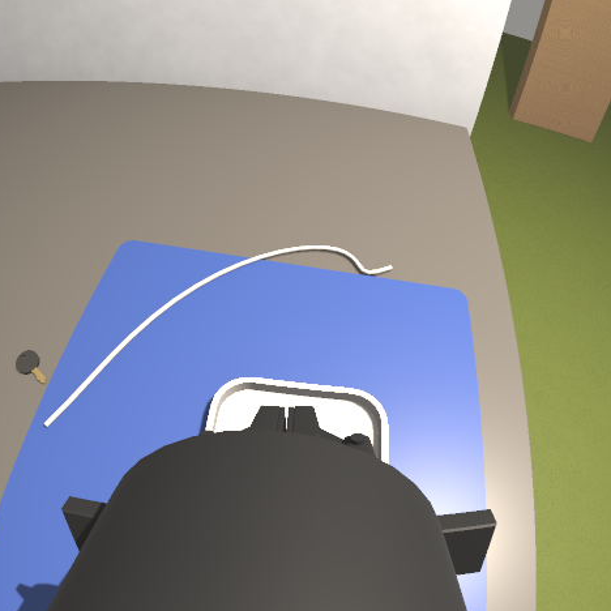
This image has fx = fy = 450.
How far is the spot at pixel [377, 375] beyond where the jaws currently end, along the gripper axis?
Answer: 21.9 cm
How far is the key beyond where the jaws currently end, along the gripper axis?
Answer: 18.1 cm
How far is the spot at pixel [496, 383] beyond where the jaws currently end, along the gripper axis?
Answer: 22.1 cm
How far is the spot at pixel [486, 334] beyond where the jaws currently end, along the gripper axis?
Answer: 26.7 cm
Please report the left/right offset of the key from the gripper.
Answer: left: 25.3 cm
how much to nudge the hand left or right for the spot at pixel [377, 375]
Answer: right: 6.5 cm
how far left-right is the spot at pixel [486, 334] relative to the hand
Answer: right: 18.4 cm
